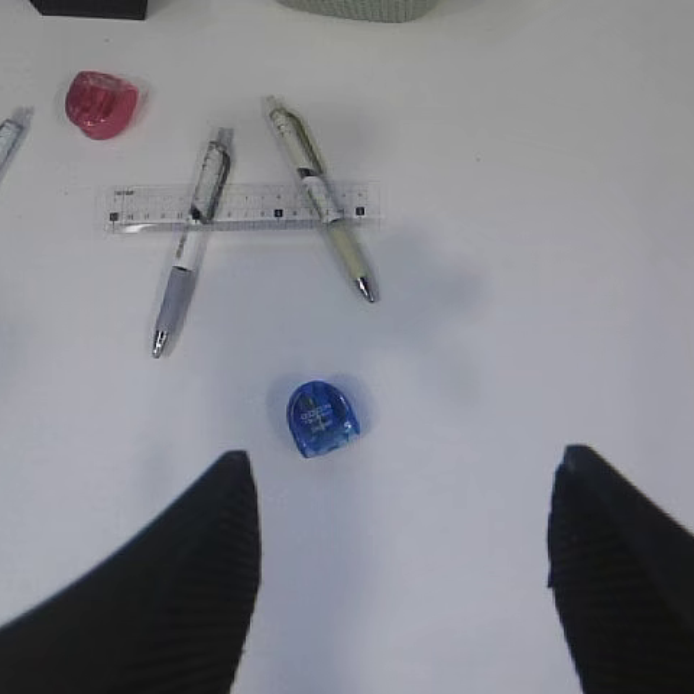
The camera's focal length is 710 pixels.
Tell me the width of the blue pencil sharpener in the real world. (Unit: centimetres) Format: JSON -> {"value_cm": 3.5}
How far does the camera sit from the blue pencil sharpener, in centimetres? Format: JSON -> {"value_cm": 39.9}
